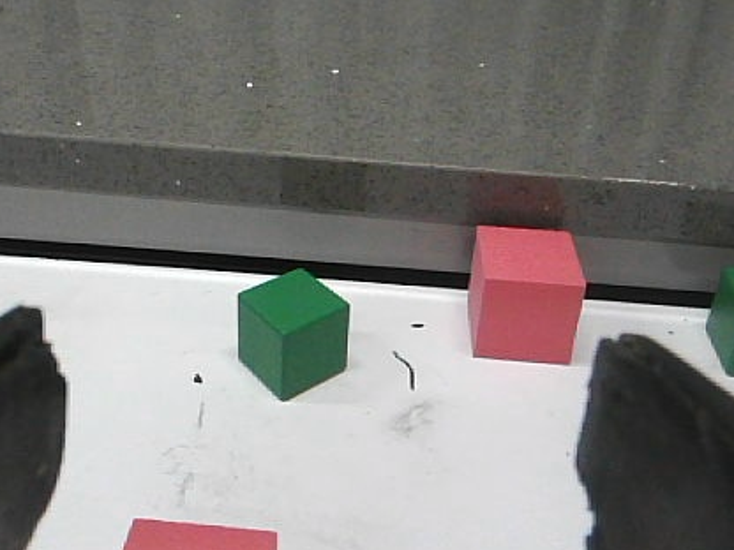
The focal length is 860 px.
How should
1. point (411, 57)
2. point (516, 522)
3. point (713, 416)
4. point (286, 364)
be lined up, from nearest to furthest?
1. point (713, 416)
2. point (516, 522)
3. point (286, 364)
4. point (411, 57)

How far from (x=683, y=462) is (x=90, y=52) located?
675 mm

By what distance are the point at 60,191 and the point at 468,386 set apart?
301 millimetres

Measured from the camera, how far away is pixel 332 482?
1.511ft

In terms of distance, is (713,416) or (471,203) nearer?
(713,416)

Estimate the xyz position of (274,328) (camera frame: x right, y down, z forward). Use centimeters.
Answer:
(-5.1, 2.9, 48.2)

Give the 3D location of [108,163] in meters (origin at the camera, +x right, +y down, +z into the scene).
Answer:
(-0.172, -0.074, 0.568)

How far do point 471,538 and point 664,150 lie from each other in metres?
0.304

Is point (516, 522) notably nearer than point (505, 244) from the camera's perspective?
Yes

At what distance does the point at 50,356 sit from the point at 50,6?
2.482ft

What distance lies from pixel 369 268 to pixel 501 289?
0.396 ft

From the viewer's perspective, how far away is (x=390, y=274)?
61.1 centimetres

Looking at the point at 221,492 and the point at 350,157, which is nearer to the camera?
the point at 221,492

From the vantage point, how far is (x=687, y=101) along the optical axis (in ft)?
2.200

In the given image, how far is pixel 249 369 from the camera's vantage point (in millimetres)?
524

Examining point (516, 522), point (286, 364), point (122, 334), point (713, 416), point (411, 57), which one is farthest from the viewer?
point (411, 57)

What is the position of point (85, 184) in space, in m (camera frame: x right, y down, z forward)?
(-0.191, -0.061, 0.579)

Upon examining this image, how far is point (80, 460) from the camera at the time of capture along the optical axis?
0.460m

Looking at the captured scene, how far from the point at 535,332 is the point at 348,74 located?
0.267 meters

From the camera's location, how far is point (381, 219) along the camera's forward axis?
0.582 meters

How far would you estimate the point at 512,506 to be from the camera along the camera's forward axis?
45.6cm

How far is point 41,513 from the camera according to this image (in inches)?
4.36

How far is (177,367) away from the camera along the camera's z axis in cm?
52.3
